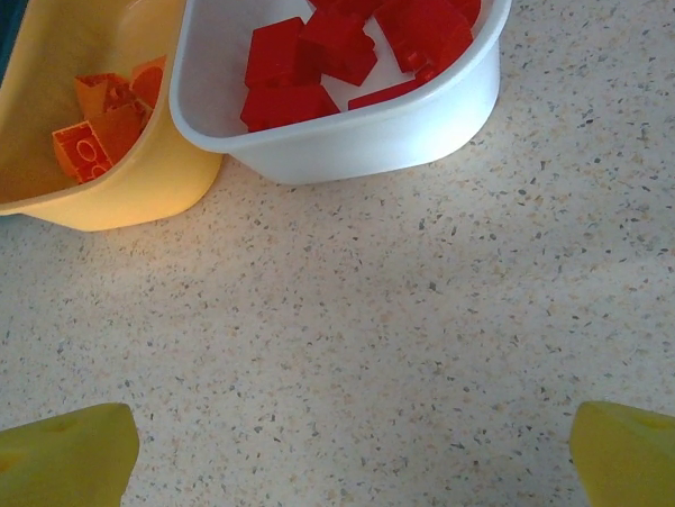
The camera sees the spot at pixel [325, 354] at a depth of 213 millimeters.
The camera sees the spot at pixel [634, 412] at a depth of 81 millimeters.
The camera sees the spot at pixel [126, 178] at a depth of 227 millimeters.
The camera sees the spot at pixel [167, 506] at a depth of 223 millimeters.
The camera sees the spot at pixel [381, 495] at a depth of 182 millimeters.
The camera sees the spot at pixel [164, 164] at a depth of 238 millimeters.
